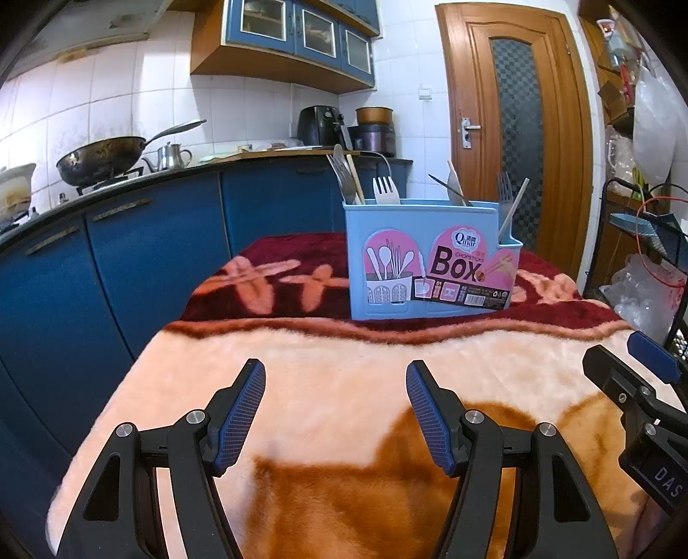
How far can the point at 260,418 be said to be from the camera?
154mm

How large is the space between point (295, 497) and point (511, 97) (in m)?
1.672

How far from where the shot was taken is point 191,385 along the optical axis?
0.584 feet

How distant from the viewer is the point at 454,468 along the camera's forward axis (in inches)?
2.32

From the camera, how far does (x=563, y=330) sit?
20.3 centimetres

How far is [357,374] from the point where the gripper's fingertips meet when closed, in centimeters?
6.3

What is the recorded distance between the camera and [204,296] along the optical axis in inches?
12.16

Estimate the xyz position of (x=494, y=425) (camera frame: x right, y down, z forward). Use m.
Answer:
(0.050, 0.042, 0.067)

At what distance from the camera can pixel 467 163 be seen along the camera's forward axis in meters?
1.189

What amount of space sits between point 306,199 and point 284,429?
2.859 feet

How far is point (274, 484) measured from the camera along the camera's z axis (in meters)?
0.113

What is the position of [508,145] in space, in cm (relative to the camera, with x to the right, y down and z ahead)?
(90.3, -79.0, 102.6)

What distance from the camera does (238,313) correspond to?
11.14 inches

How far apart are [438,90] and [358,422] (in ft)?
5.620

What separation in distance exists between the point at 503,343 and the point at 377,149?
4.649ft

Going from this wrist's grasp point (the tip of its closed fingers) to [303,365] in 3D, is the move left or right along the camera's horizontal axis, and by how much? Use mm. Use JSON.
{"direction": "left", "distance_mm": 26}

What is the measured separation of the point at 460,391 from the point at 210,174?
713mm

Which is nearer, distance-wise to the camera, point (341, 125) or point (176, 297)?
point (176, 297)

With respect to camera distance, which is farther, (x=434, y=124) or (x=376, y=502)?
(x=434, y=124)

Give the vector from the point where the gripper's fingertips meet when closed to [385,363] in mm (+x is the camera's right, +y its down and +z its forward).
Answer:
(36, 18, 66)

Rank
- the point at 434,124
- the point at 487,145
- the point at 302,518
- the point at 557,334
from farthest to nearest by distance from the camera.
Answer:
the point at 434,124
the point at 487,145
the point at 557,334
the point at 302,518

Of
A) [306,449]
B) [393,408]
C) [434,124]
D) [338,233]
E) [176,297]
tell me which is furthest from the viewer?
[434,124]

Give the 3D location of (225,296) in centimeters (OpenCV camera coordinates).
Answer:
(-14.0, 0.3, 31.0)

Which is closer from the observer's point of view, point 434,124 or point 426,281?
point 426,281

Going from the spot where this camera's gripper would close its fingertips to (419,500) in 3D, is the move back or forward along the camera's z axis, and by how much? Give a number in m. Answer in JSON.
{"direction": "back", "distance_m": 0.031}

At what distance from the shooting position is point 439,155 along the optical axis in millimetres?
1343

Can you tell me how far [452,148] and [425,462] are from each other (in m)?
1.574
